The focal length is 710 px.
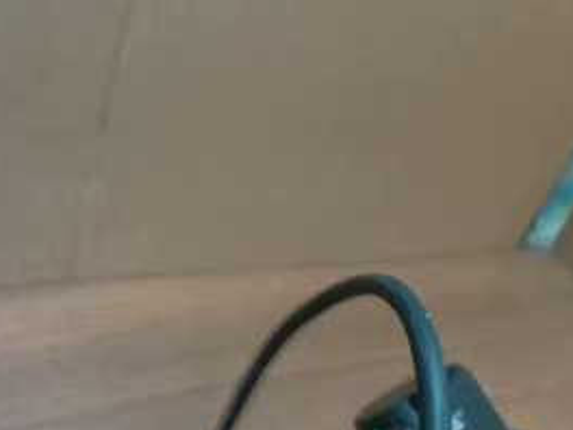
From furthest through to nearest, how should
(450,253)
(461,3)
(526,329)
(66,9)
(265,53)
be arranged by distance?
(450,253) → (526,329) → (461,3) → (265,53) → (66,9)

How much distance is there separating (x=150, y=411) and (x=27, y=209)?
212mm

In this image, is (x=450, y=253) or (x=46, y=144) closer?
(x=46, y=144)

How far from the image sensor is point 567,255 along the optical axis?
3.625ft

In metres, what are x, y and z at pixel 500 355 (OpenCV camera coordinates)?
(0.268, 0.177, 0.855)

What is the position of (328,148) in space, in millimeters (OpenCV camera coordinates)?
(50, -74, 799)

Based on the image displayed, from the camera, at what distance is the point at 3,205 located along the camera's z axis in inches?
26.81

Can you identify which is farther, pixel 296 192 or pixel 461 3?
pixel 296 192

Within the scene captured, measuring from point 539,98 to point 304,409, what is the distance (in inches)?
20.30

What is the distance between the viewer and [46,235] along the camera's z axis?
0.717 metres

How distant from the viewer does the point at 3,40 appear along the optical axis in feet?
1.949

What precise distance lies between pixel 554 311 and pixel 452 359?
252 mm

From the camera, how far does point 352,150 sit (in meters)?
0.818

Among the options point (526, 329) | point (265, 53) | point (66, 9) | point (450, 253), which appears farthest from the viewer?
point (450, 253)

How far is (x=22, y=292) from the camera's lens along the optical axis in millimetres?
731

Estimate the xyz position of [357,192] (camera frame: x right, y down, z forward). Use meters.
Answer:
(0.089, -0.028, 0.865)

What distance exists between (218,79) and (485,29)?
31.7cm

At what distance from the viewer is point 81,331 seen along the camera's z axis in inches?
27.96

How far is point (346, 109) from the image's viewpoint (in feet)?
2.548

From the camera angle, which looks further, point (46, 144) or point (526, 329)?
point (526, 329)

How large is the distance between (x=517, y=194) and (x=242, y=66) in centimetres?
51.5

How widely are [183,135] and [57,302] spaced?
0.653 feet

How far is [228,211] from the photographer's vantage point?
795mm
